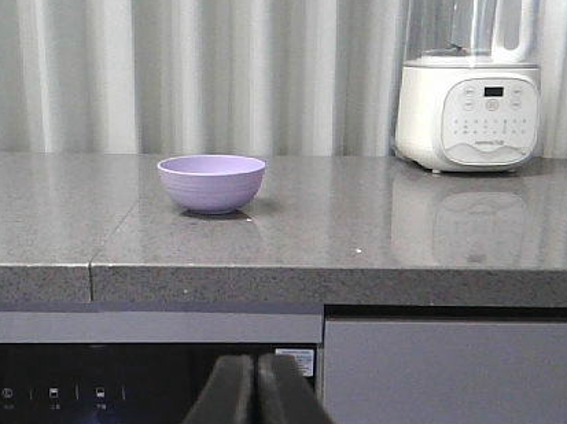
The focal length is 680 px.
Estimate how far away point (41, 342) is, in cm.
68.0
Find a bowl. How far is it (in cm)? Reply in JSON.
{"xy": [213, 184], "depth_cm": 77.6}
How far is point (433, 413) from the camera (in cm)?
69.9
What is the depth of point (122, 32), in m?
1.196
